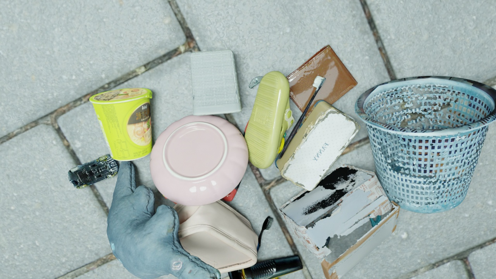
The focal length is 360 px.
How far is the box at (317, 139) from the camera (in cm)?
70.3
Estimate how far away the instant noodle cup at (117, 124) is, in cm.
68.8
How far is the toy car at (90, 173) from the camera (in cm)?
74.1
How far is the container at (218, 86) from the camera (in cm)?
67.3
